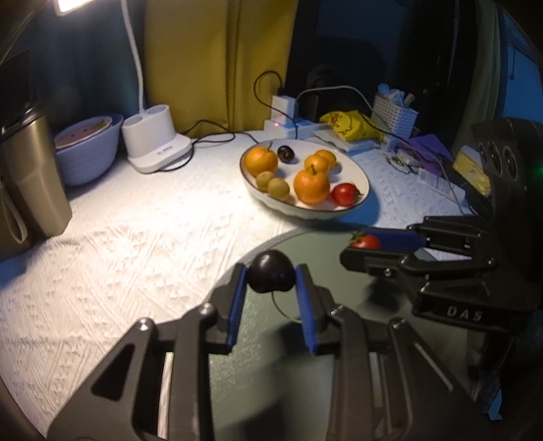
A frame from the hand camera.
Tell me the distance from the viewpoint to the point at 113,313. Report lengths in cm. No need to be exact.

It's roughly 13 centimeters from the lens.

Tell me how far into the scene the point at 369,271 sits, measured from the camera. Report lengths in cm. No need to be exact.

Depth: 12 centimeters.

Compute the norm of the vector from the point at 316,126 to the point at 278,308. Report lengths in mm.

About 385 millimeters, straight-line.

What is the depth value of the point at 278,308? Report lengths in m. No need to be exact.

Close to 0.16 meters.

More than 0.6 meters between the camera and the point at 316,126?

no

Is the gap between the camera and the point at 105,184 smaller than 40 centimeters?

yes

